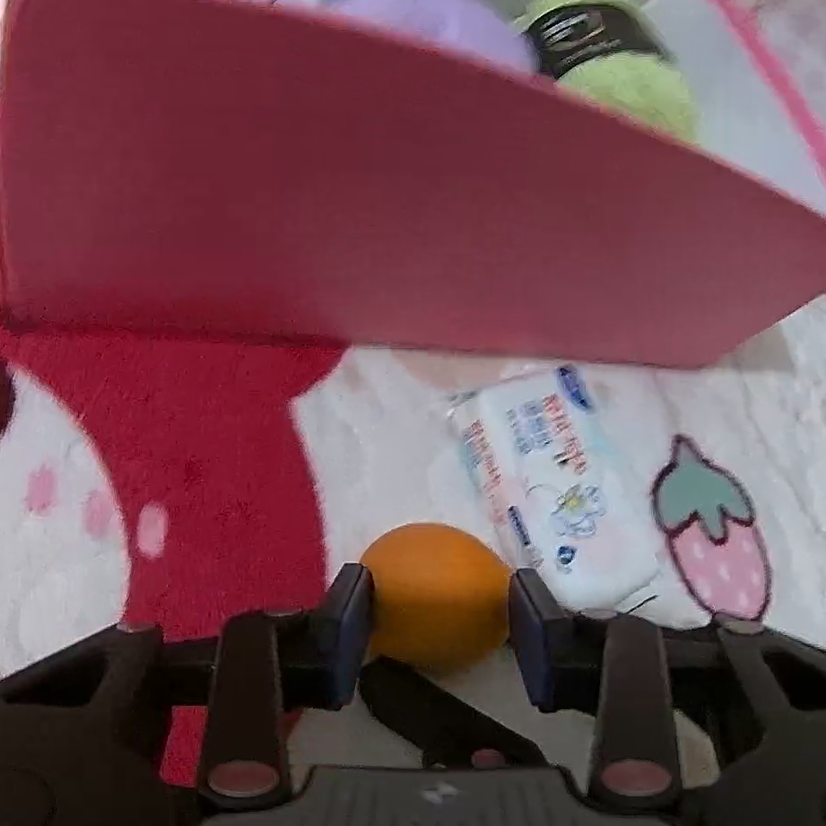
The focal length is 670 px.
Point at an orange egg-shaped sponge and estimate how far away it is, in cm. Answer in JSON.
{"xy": [439, 588], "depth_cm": 14.3}
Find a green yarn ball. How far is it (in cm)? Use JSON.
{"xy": [644, 86], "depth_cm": 24.7}
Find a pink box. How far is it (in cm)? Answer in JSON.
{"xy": [211, 163], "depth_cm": 11.6}
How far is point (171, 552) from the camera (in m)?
0.148
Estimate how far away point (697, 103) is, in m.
0.285
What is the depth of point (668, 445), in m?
0.257
